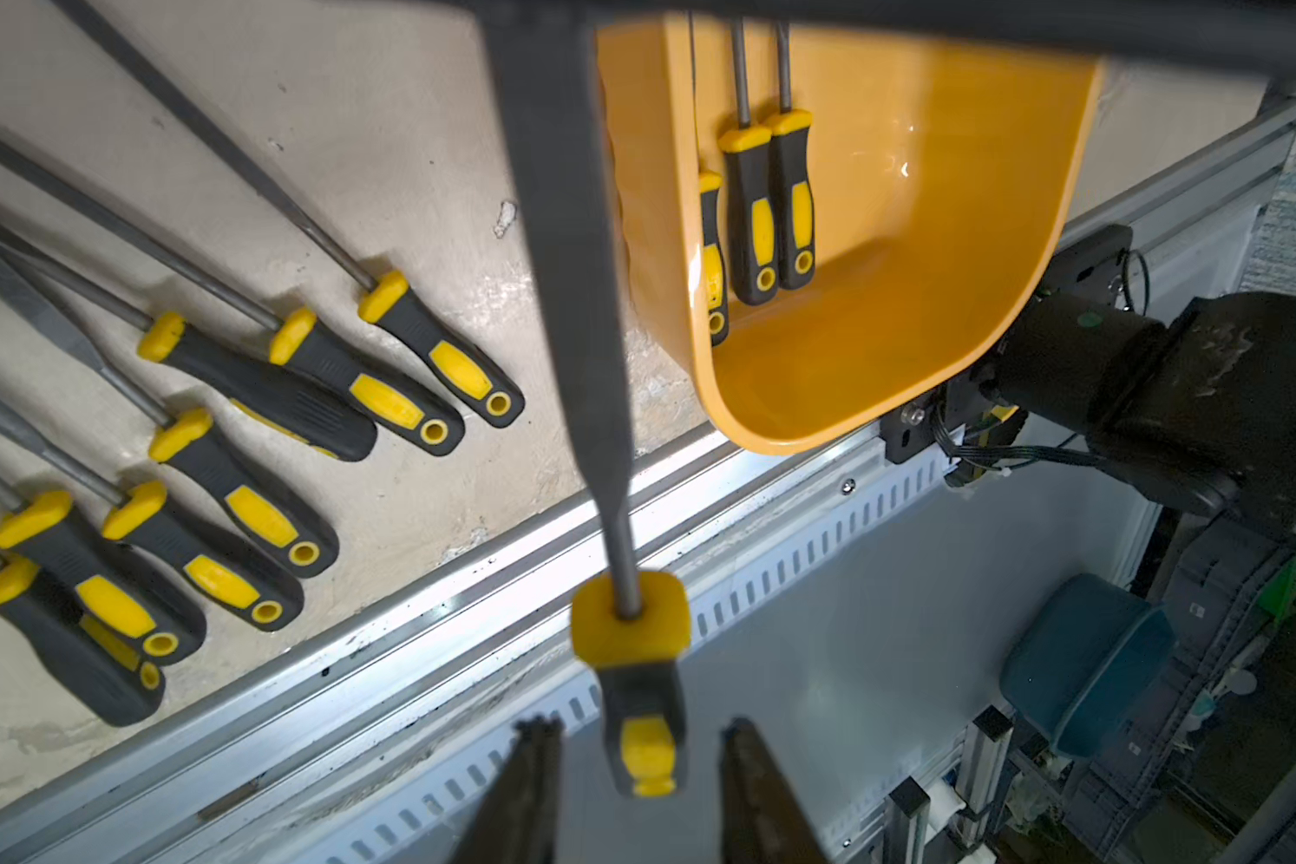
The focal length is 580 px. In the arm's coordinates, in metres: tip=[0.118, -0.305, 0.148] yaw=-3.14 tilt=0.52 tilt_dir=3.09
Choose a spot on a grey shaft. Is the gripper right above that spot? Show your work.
Grey shaft: pixel (273, 188)
Where the gripper would land: (451, 411)
Error right in the picture: about -0.034 m
Error up in the picture: about 0.068 m
Picture right, in the arm's axes = (cos(yaw), sin(yaw)) = (cos(-3.14), sin(-3.14)) = (-1.000, -0.002)
Picture up, in the arm's axes = (-sin(yaw), cos(yaw)) = (0.002, -1.000)
Move = error right * picture right + error up * picture up = -0.034 * (-1.000, -0.002) + 0.068 * (0.002, -1.000) = (0.034, -0.068) m
Target = tip + move = (0.118, -0.305) + (0.034, -0.068) = (0.152, -0.373) m
Length of the move = sqrt(0.034^2 + (-0.068)^2) = 0.076 m
Lined up (within 0.02 m)? 0.076 >= 0.02, so no
